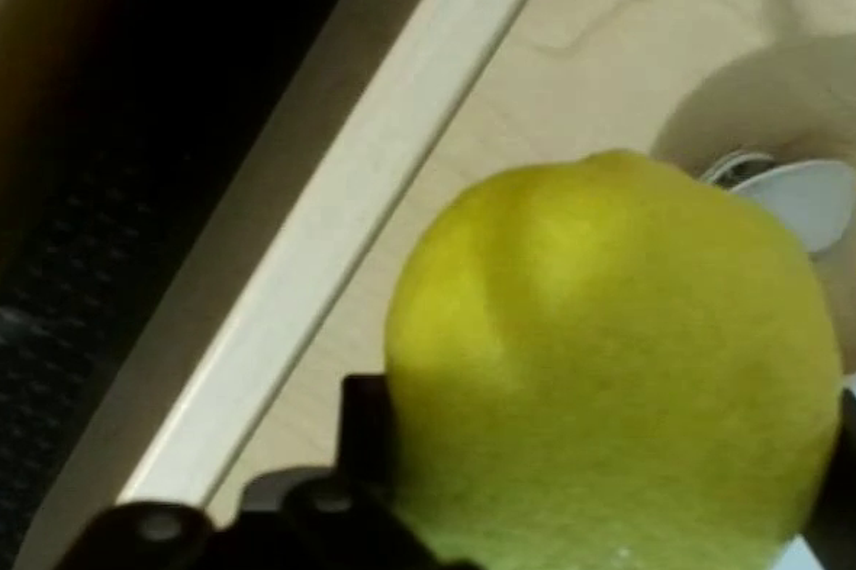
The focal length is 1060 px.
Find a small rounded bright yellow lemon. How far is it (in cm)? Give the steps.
Position in the image: (615, 367)
Opposite edges: (386, 383), (841, 410)
Span in pixels = sqrt((841 - 386)^2 + (410 - 383)^2) = 456 px
True span: about 6.4 cm
Distance = focal length * true span / span in pixels = 1060 * 6.4 / 456 = 14.9 cm
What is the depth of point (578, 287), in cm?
14.2
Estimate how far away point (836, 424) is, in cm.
15.2
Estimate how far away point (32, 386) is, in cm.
100.7
